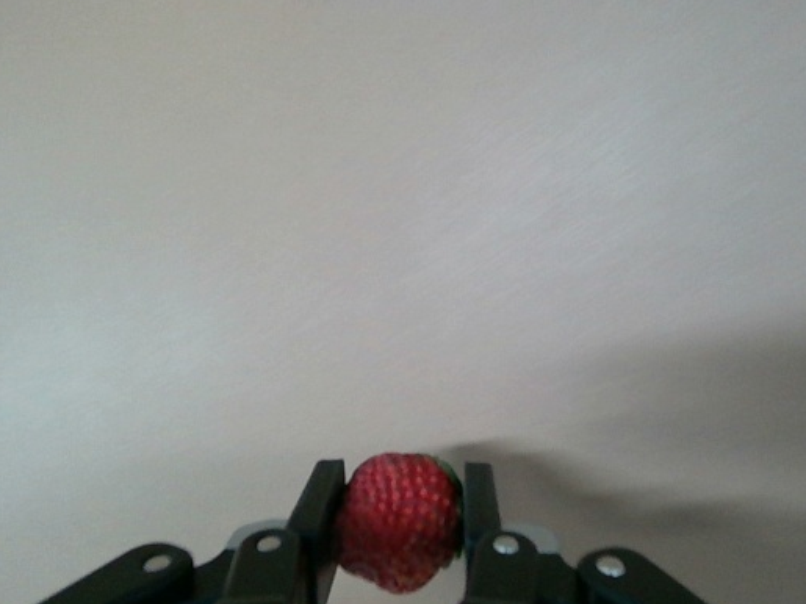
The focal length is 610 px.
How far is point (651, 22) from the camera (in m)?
0.17
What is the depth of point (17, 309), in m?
0.29
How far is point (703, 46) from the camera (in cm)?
15.9
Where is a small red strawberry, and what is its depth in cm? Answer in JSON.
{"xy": [399, 514], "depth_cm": 13.9}
